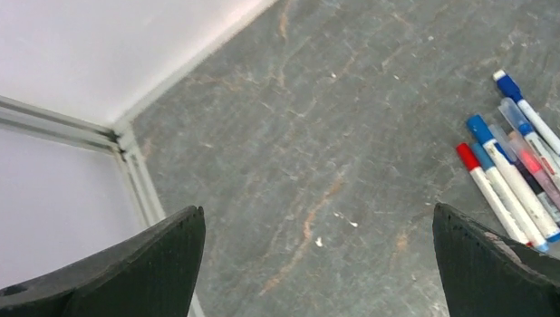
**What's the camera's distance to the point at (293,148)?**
0.495 m

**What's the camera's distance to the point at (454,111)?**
0.411 m

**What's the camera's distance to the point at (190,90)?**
0.591 m

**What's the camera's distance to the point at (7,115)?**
0.532 m

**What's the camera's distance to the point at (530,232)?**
0.347 m

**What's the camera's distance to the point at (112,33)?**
0.525 m

